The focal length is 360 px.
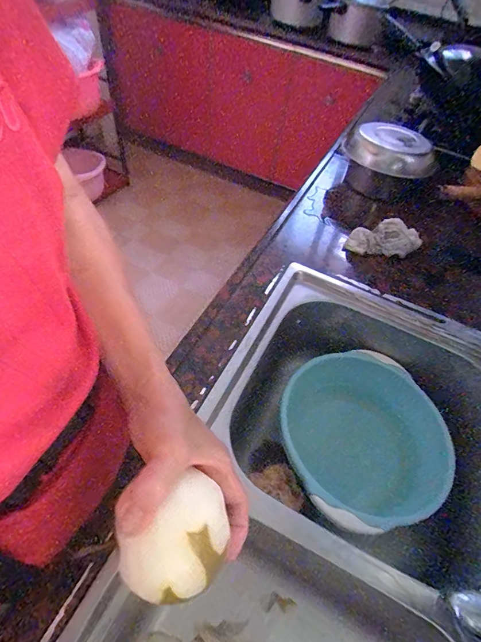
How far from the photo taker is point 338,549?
1.279 ft

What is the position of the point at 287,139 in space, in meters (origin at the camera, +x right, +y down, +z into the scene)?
(0.205, -0.785, 1.541)

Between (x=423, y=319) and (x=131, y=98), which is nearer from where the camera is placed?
(x=423, y=319)

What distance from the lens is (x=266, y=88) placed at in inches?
65.50

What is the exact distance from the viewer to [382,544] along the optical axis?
448 mm

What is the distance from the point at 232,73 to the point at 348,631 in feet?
6.68

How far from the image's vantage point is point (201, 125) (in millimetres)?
1880

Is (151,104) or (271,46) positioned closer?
(271,46)

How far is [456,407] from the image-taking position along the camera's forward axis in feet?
1.86

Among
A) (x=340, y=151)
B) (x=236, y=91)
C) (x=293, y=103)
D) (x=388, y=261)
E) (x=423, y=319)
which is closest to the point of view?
(x=423, y=319)

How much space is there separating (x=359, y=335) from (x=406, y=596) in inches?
14.48

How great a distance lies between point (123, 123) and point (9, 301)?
185.8 centimetres

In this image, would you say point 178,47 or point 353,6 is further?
point 178,47

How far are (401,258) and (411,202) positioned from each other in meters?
0.16

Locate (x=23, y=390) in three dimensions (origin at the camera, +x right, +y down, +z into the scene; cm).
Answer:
(-13.9, 4.5, 23.0)

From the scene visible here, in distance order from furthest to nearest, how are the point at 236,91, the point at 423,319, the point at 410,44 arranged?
the point at 236,91
the point at 410,44
the point at 423,319

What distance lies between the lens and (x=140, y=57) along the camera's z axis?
1.77m

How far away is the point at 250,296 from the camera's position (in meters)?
0.58

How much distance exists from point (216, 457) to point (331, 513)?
281mm

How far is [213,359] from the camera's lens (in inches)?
19.96

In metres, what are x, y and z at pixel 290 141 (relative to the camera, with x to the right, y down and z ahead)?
(0.216, -0.780, 1.552)

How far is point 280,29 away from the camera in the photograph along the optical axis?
1.55 metres

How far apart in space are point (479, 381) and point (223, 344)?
1.320 ft
